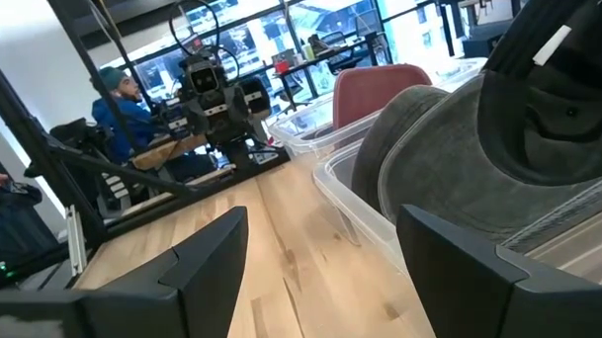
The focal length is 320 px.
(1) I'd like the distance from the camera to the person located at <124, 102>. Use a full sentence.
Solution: The range from the camera to the person located at <124, 102> is 76.0 in.
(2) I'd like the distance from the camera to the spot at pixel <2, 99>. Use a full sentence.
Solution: The range from the camera to the spot at pixel <2, 99> is 23.6 in.
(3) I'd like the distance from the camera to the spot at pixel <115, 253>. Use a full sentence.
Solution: The range from the camera to the spot at pixel <115, 253> is 25.3 in.
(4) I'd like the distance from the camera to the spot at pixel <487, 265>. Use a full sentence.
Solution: The range from the camera to the spot at pixel <487, 265> is 2.7 in.
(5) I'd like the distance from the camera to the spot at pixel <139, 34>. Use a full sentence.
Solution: The range from the camera to the spot at pixel <139, 34> is 154.5 in.
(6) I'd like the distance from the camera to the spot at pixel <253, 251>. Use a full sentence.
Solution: The range from the camera to the spot at pixel <253, 251> is 18.4 in.
